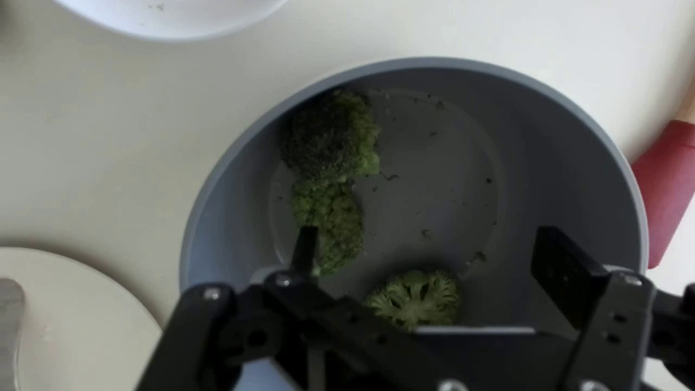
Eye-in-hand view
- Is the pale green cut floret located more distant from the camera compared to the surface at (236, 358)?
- Yes.
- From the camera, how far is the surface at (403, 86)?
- About 9.7 in.
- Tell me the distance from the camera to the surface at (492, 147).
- About 10.3 in.
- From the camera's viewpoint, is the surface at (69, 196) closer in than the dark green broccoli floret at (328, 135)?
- No.
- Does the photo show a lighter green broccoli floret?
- Yes.
